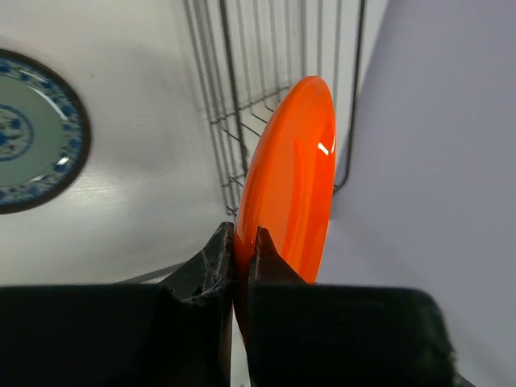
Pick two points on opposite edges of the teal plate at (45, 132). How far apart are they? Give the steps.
Actual size ≈ 13.7 cm
Opposite edges: (45, 66), (45, 201)
Size in pixels = 201 - 66 = 135 px
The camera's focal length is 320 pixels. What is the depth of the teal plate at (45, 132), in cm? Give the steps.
Distance = focal length · actual size / size in pixels = 320 · 13.7 / 135 = 32.5 cm
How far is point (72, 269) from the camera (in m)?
0.394
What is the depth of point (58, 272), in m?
0.382
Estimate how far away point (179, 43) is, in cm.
38.0
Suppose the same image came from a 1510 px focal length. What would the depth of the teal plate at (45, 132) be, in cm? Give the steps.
Distance = focal length · actual size / size in pixels = 1510 · 13.7 / 135 = 153.2 cm
